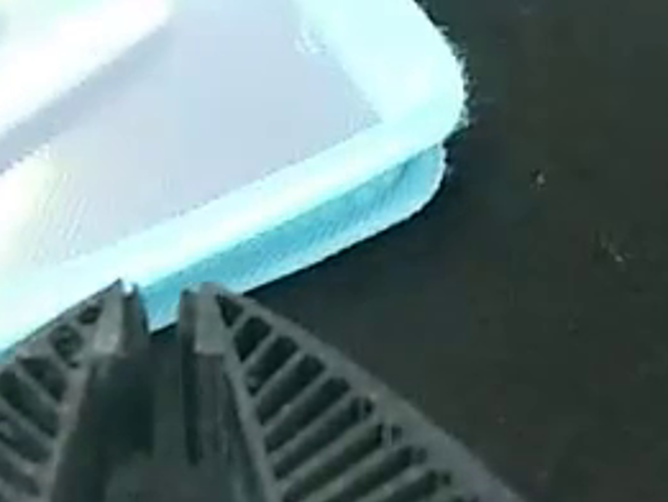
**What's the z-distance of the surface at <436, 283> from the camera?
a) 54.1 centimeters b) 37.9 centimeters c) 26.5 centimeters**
c

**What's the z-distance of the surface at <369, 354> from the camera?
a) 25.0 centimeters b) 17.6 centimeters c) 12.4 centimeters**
a

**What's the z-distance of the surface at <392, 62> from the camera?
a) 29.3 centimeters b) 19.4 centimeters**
a

